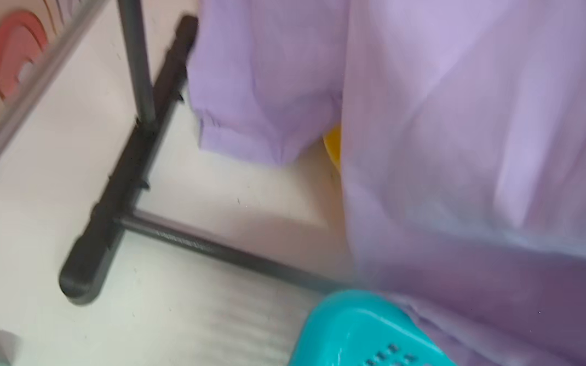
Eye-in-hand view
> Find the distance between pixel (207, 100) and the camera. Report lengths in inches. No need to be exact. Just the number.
15
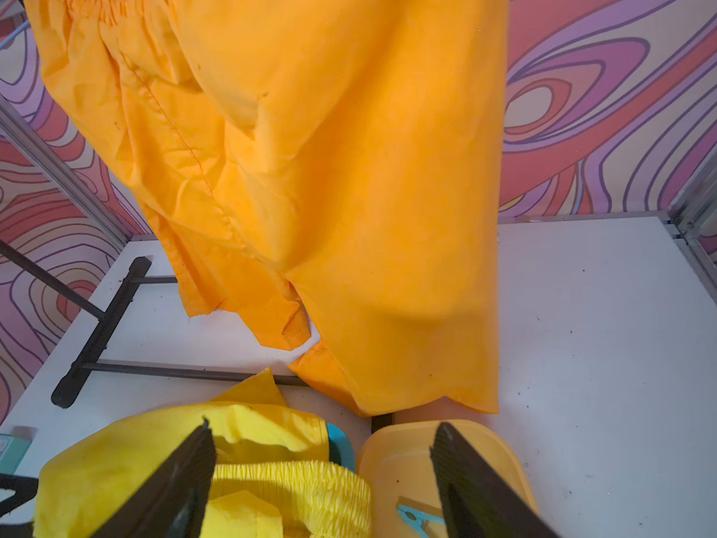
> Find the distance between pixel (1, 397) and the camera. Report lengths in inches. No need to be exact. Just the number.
21
